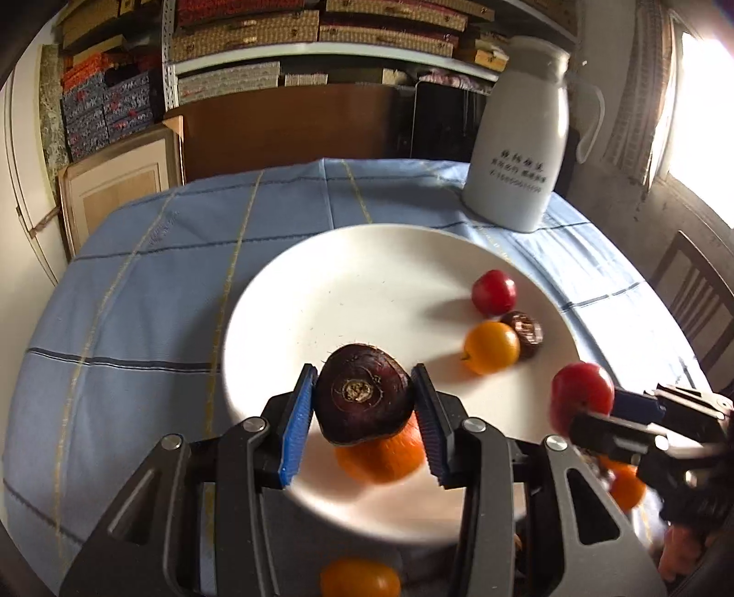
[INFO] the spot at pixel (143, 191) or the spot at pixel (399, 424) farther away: the spot at pixel (143, 191)
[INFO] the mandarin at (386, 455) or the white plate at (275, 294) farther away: the white plate
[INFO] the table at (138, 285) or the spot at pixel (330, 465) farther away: the table at (138, 285)
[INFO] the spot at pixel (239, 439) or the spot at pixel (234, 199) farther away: the spot at pixel (234, 199)
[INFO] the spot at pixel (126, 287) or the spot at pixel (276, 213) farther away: the spot at pixel (276, 213)
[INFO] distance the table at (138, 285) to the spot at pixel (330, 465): 26.7cm
